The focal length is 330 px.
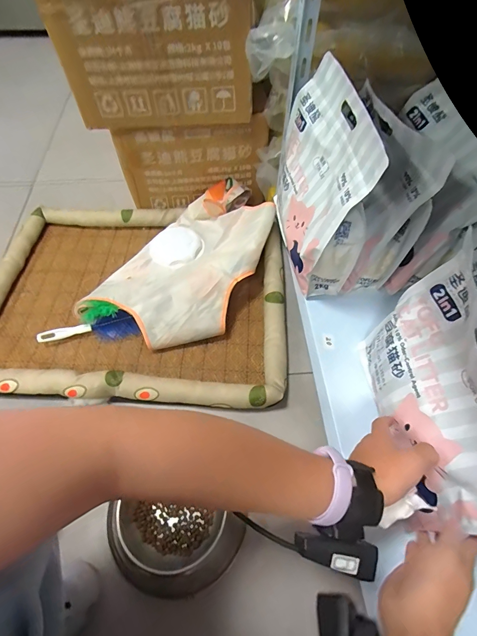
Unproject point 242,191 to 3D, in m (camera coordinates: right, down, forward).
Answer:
(0.008, -0.277, 0.726)

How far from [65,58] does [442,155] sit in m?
0.610

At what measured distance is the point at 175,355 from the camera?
0.629 metres

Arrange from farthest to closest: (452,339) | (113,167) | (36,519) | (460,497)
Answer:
(113,167) > (452,339) > (460,497) > (36,519)

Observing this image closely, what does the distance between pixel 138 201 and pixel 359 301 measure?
553 millimetres

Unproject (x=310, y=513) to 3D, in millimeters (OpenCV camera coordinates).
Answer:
(61, 166, 282)

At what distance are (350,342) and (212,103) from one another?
1.590ft

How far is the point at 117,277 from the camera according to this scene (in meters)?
0.678

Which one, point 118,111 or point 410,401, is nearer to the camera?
point 410,401

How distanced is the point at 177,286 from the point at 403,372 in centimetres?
39.9

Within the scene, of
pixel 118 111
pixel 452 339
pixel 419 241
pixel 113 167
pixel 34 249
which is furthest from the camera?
pixel 113 167

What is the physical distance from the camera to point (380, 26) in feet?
1.565

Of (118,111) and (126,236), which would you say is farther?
(126,236)

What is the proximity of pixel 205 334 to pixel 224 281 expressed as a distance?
0.345ft

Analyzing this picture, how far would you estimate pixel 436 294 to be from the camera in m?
0.399

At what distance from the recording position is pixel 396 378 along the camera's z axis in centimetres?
42.8

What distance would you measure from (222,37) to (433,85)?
13.78 inches

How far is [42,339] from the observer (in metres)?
0.625

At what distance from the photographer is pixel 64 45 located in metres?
0.529

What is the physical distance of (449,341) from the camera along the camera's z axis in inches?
15.09

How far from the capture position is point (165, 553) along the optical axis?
458mm

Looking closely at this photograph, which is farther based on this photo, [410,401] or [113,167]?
[113,167]

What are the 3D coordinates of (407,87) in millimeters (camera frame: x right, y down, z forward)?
(282, -385, 554)
